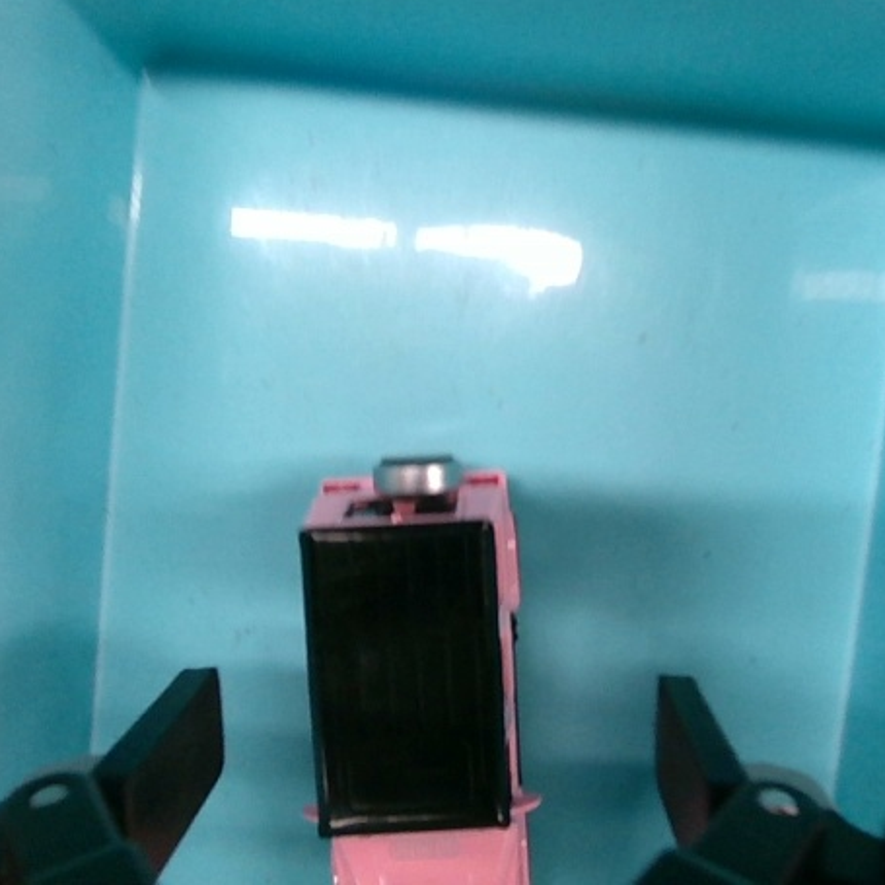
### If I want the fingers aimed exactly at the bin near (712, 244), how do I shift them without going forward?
7.2 cm to the right, then 10.3 cm up

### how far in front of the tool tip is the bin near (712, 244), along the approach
approx. 5.8 cm

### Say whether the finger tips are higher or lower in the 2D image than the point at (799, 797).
higher

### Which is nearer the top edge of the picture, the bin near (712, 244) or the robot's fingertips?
the bin near (712, 244)

